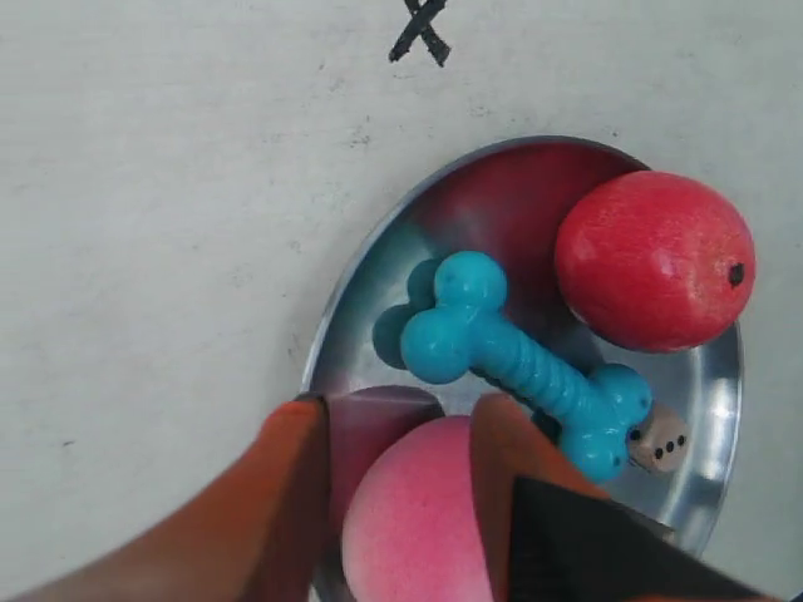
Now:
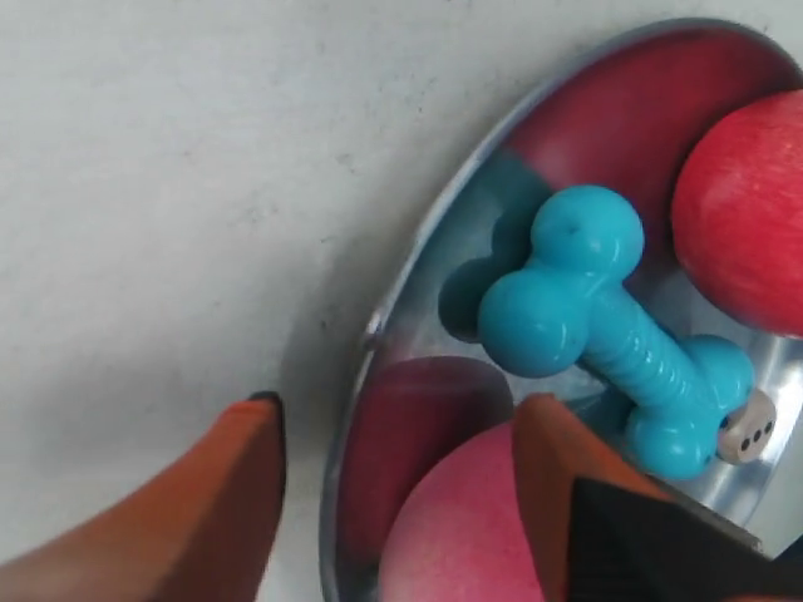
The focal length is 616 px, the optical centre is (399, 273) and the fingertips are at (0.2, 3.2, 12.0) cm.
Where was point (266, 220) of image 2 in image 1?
[246, 283]
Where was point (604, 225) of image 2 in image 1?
[473, 273]
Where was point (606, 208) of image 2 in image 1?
[474, 263]
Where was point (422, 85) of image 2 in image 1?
[341, 197]
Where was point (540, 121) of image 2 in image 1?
[425, 211]
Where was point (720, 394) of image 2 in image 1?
[619, 408]
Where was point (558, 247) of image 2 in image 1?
[443, 291]
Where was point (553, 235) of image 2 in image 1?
[439, 283]
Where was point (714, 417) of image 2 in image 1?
[616, 426]
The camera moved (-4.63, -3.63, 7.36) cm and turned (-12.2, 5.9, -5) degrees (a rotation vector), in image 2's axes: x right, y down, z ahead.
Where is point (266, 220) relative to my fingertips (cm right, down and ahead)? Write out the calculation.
In image 1: (246, 283)
Lens distortion: small
Without the rotation = (246, 283) rotated by (12.2, -5.9, 5) degrees = (178, 131)
Shift in y = 131 − 220 = -89 px
Pixels from centre = 131 − 273 = -142 px
Depth = (focal length × move down − pixels from centre × move ahead) / shift = (616 × (-3.63) − (-142) × 7.36) / (-89) = (-2236.08 − (-1045.12)) / (-89) = -1190.96 / (-89) = 13.4 cm
Right of the camera = (x − centre x) × depth / focal length = (266 − 399) × 13.4 / 616 = -2.9 cm
Down from the camera = (y − centre y) × depth / focal length = (220 − 273) × 13.4 / 616 = -1.2 cm
Offset = (right, down, depth) − fingertips = (-2.9, -1.2, 13.4) − (0.2, 3.2, 12.0) = (-3.1, -4.4, 1.4) cm
Between the fingers? no
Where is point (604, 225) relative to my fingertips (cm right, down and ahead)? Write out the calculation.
In image 1: (473, 273)
Lens distortion: small
Without the rotation = (473, 273) rotated by (12.2, -5.9, 5) degrees = (415, 144)
Shift in x = 415 − 604 = -189 px
Pixels from centre = 415 − 399 = 16 px
Depth = (focal length × move right − pixels from centre × move ahead) / shift = (616 × (-4.63) − 16 × 7.36) / (-189) = (-2852.08 − 117.76) / (-189) = -2969.84 / (-189) = 15.7 cm
Right of the camera = (x − centre x) × depth / focal length = (604 − 399) × 15.7 / 616 = 5.2 cm
Down from the camera = (y − centre y) × depth / focal length = (225 − 273) × 15.7 / 616 = -1.2 cm
Offset = (right, down, depth) − fingertips = (5.2, -1.2, 15.7) − (0.2, 3.2, 12.0) = (5.0, -4.4, 3.7) cm
Between the fingers? no
